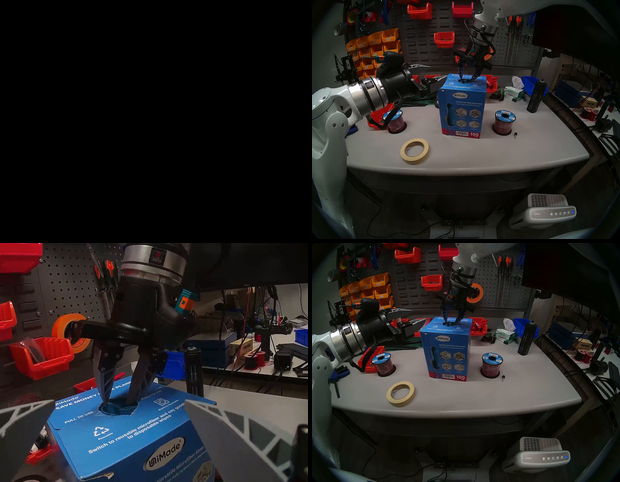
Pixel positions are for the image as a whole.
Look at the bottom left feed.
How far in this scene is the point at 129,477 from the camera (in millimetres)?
175

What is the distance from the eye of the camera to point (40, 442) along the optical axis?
367mm

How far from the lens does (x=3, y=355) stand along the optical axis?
17.13 inches

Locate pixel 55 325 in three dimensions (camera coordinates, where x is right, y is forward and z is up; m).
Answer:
(-0.270, 0.509, 0.102)

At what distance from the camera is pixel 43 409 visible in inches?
3.52

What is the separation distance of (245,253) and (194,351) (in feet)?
1.07

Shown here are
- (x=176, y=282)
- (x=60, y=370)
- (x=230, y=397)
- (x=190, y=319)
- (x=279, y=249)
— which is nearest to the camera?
(x=190, y=319)

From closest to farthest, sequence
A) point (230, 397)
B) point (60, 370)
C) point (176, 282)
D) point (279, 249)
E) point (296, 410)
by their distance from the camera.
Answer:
point (176, 282), point (60, 370), point (279, 249), point (296, 410), point (230, 397)

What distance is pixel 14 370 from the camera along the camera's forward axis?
46.1 cm

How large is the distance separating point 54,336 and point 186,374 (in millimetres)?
447

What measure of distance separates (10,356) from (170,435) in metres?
0.46

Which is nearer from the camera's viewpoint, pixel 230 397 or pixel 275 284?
pixel 275 284

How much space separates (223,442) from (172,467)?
15.7cm

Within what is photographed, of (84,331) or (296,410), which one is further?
(296,410)

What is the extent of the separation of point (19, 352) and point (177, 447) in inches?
14.85

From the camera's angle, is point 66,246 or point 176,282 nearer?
point 176,282

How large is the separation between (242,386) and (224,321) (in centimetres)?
51.8

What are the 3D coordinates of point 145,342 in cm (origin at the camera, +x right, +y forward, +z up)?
(-0.8, 22.6, 2.2)

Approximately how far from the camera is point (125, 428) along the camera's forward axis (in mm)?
214

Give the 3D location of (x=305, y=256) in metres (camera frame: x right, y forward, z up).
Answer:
(0.426, 0.491, 0.280)

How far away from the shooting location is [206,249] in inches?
22.44

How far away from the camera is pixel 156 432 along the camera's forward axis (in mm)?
205

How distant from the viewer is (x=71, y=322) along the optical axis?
1.832ft
